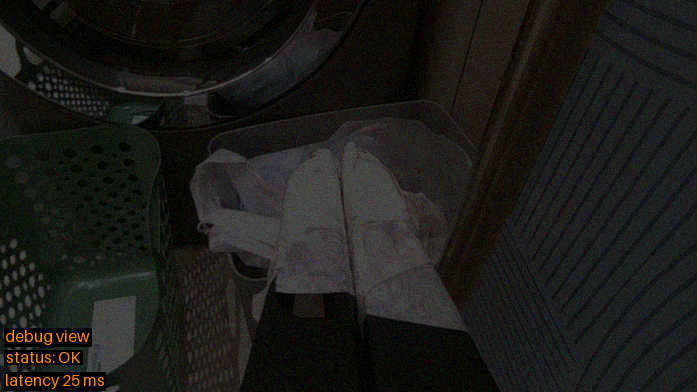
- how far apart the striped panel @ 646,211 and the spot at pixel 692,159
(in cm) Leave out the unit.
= 4.2
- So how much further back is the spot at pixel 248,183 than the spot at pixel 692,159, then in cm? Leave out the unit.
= 33.0
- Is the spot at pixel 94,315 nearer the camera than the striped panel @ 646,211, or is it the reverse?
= striped panel @ 646,211
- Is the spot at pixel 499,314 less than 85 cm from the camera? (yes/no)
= Yes.
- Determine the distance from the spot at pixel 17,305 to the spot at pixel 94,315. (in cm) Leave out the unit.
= 12.6
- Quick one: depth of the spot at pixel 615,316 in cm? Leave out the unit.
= 32.1
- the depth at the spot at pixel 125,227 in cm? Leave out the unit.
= 78.5
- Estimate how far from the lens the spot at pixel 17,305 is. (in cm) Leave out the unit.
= 69.2
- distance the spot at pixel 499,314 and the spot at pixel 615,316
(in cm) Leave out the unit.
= 15.9
